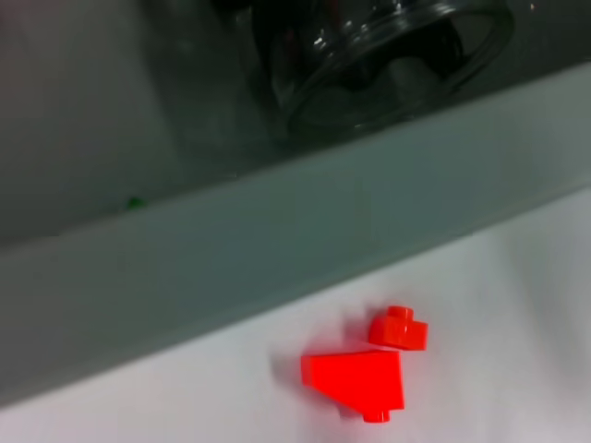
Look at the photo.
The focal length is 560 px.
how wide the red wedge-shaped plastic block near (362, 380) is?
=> 1.8 cm
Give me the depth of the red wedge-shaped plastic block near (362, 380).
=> 18.7 cm
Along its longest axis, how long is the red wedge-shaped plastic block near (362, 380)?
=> 2.9 cm
